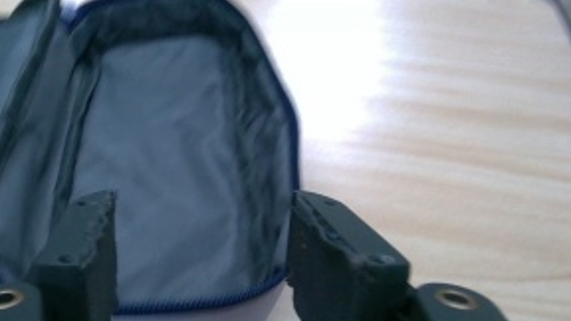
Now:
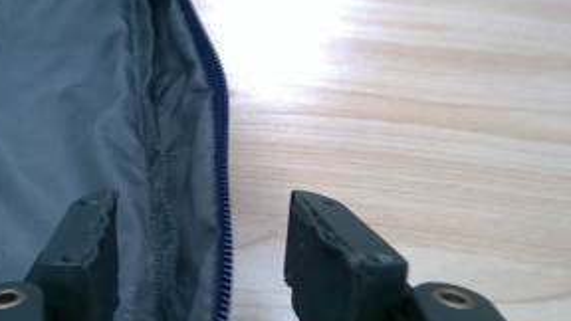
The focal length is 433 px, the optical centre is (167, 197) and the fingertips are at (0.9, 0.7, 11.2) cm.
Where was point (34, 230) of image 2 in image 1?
[160, 207]
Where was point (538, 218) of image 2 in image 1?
[523, 226]
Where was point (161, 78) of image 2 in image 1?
[248, 113]
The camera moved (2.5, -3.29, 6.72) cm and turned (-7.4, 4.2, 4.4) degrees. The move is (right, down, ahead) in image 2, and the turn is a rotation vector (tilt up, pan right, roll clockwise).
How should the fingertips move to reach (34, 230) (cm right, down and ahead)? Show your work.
Same point in image 1: (160, 207)
Lens distortion: small
Corrected for the turn = (160, 207) rotated by (7.4, -4.2, -4.4) degrees = (127, 153)
Parallax in x = 127 - 34 = 93 px
Pixels from centre = 127 - 167 = -40 px
Depth = (focal length * move right - pixels from centre * move ahead) / parallax = (433 * 2.5 - (-40) * 6.72) / 93 = (1082.5 - (-268.8)) / 93 = 1351.3 / 93 = 14.5 cm
Right of the camera = (x - centre x) * depth / focal length = (34 - 167) * 14.5 / 433 = -4.5 cm
Down from the camera = (y - centre y) * depth / focal length = (230 - 197) * 14.5 / 433 = 1.1 cm
Offset = (right, down, depth) - fingertips = (-4.5, 1.1, 14.5) - (0.9, 0.7, 11.2) = (-5.4, 0.4, 3.3) cm
Between the fingers? no
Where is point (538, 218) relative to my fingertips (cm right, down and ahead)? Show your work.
Same point in image 1: (523, 226)
Lens distortion: small
Corrected for the turn = (523, 226) rotated by (7.4, -4.2, -4.4) degrees = (473, 145)
Parallax in y = 145 - 218 = -73 px
Pixels from centre = 145 - 197 = -52 px
Depth = (focal length * move down - pixels from centre * move ahead) / parallax = (433 * (-3.29) - (-52) * 6.72) / (-73) = (-1424.57 - (-349.44)) / (-73) = -1075.13 / (-73) = 14.7 cm
Right of the camera = (x - centre x) * depth / focal length = (538 - 167) * 14.7 / 433 = 12.6 cm
Down from the camera = (y - centre y) * depth / focal length = (218 - 197) * 14.7 / 433 = 0.7 cm
Offset = (right, down, depth) - fingertips = (12.6, 0.7, 14.7) - (0.9, 0.7, 11.2) = (11.7, 0.0, 3.5) cm
Between the fingers? no
